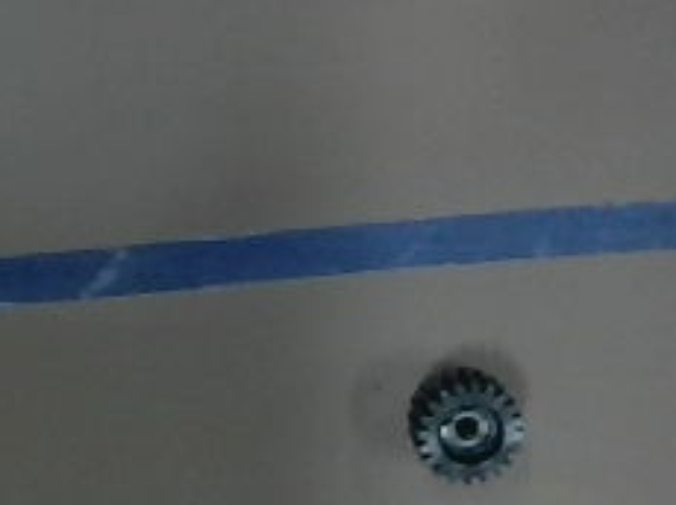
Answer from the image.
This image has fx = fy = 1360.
[INFO] object width the bearing gear seen at (462, 418): 23 mm.
[INFO] range to the bearing gear seen at (462, 418): 275 mm.
